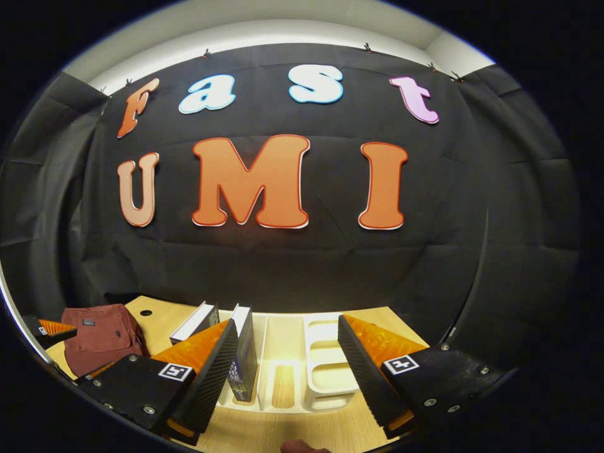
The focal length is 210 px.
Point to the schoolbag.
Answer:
(102, 336)

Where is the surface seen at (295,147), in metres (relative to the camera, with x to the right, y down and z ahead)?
(-0.014, -0.261, 0.553)

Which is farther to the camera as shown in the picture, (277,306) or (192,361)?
(277,306)

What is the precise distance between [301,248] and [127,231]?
73.0cm

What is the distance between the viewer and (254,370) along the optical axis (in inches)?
13.69

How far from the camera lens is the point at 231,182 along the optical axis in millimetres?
560

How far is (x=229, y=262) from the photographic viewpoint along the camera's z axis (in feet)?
2.089

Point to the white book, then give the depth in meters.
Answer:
[195, 321], 0.284 meters

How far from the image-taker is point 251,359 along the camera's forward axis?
1.086 ft

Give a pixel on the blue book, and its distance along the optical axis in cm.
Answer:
(243, 358), 27.3 cm

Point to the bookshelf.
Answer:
[316, 365]

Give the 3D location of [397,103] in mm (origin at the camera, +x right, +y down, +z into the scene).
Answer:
(364, -506, 552)

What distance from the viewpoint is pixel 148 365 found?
52 mm

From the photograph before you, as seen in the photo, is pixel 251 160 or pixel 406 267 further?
pixel 406 267

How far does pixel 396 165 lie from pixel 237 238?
0.573 meters

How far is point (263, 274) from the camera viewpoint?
0.656 metres

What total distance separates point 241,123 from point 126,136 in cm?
56.5

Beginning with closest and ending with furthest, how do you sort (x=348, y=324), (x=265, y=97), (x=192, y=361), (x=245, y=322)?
(x=192, y=361)
(x=348, y=324)
(x=245, y=322)
(x=265, y=97)

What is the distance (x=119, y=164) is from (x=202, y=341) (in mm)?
931

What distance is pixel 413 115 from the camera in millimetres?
558

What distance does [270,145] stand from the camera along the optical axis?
55.0 cm
